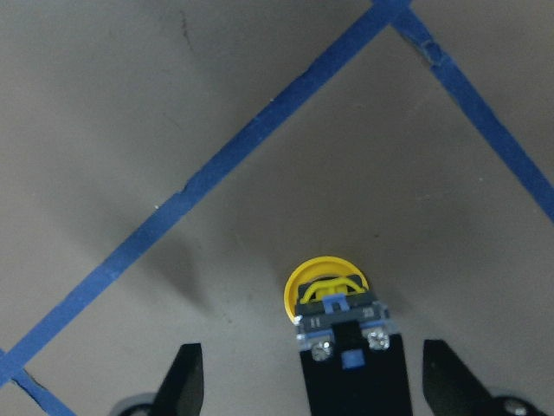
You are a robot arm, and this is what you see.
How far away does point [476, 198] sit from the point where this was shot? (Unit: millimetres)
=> ~178 mm
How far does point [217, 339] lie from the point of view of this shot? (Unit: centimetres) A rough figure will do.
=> ~19 cm
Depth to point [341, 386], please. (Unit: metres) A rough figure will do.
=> ~0.13 m
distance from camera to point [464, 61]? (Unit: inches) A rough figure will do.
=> ~7 in
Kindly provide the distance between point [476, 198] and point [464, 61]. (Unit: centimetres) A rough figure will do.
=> ~6 cm
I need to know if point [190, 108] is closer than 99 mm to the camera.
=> no
